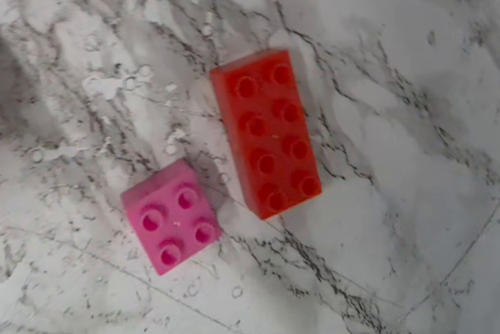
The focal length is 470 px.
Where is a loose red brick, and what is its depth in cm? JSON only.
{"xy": [267, 133], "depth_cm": 20.0}
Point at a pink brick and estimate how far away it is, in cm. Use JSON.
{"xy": [170, 219], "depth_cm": 19.5}
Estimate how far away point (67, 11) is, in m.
0.192
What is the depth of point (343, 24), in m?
0.230
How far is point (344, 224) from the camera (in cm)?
24.4
